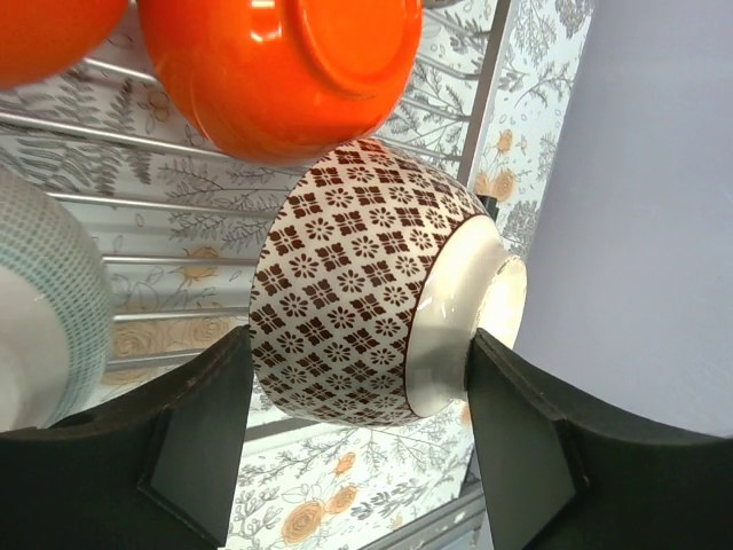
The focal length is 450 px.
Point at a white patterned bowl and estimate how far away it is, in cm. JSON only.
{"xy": [383, 266], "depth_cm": 13.0}
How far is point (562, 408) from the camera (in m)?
0.081
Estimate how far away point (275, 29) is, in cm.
13.6
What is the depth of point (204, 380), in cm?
9.6
